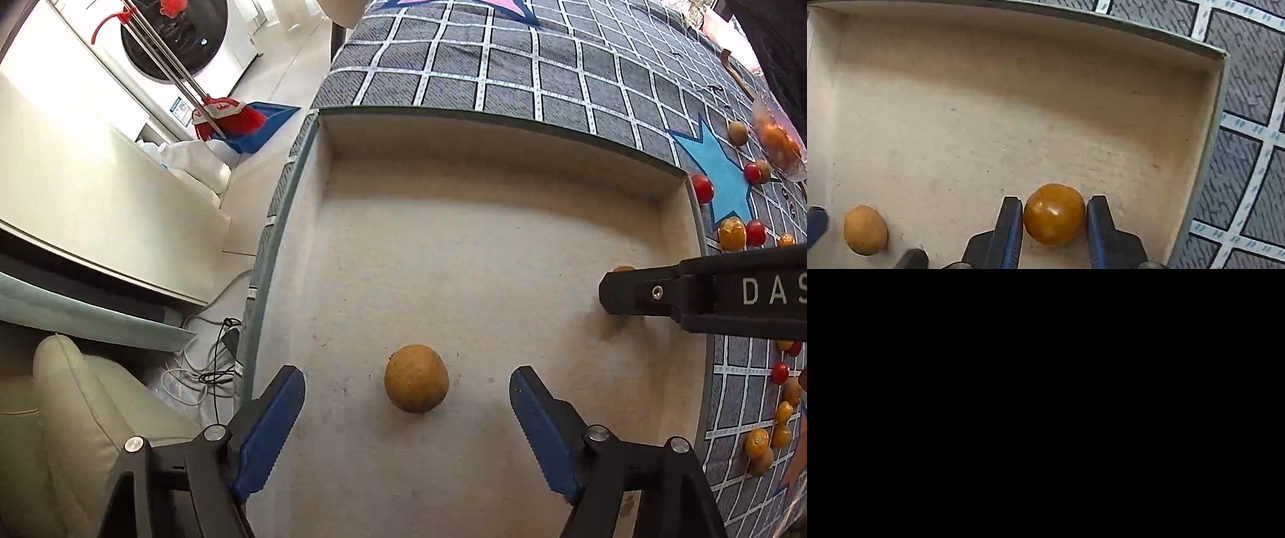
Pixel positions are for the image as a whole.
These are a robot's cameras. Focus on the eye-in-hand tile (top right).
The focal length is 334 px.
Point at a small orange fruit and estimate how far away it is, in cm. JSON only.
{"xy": [1054, 212], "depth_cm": 11.3}
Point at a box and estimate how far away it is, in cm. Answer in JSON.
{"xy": [953, 106], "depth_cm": 14.8}
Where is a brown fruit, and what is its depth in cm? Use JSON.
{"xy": [866, 230], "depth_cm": 14.7}
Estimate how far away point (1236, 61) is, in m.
0.110
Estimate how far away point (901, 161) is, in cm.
16.0
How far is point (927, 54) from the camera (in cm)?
15.2
